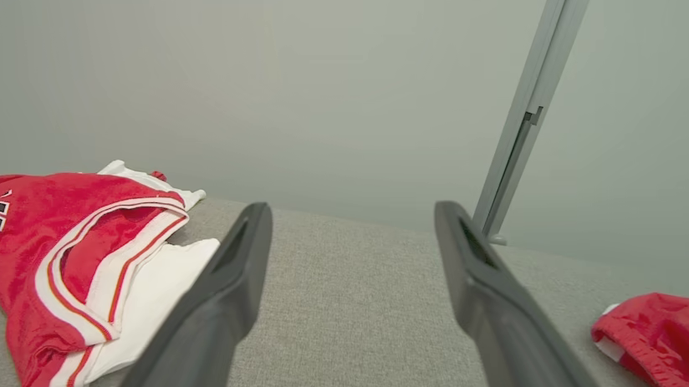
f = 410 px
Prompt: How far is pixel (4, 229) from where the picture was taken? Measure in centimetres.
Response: 32

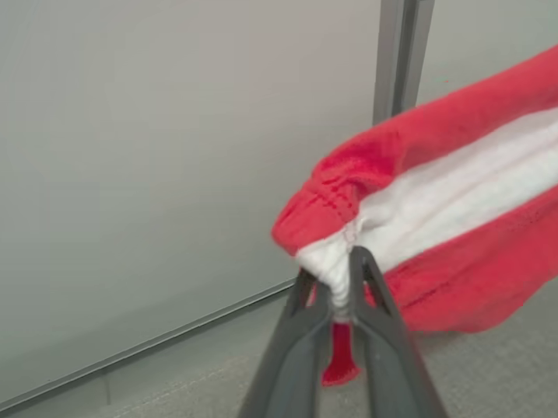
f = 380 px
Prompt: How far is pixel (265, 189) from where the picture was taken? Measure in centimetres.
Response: 47

